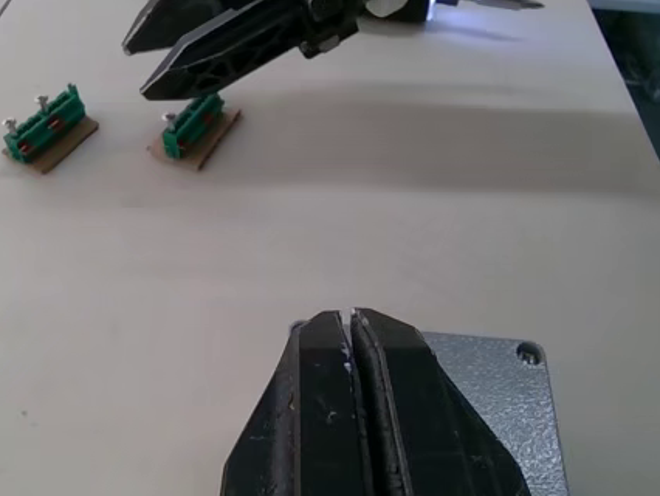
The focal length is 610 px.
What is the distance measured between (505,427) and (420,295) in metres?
0.103

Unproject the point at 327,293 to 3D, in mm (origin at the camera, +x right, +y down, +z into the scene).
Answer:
(-1, 19, 258)

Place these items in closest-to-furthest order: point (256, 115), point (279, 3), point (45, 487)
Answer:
1. point (45, 487)
2. point (279, 3)
3. point (256, 115)

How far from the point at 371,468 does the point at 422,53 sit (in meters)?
0.348

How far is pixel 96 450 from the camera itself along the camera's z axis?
0.208 meters

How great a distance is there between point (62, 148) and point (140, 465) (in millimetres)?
174

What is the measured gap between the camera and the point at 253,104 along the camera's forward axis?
1.107ft

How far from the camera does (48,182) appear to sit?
0.962 feet

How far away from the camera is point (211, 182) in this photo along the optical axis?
0.977ft

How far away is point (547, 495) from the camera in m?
0.148

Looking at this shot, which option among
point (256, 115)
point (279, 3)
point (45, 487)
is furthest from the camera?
point (256, 115)

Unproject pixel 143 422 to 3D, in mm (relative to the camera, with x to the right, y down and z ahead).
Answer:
(-68, 64, 216)

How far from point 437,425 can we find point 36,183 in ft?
0.917

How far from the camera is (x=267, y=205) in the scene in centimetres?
28.9

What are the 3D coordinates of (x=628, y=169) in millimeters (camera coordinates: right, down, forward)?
(153, -40, 324)

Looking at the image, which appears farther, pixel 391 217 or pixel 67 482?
pixel 391 217

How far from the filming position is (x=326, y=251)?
0.273m

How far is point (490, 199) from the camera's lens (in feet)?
0.991

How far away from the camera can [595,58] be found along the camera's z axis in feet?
1.275

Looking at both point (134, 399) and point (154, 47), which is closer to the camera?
point (134, 399)

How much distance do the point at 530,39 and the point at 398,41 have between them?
3.32 inches

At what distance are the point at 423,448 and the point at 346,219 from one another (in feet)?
0.738
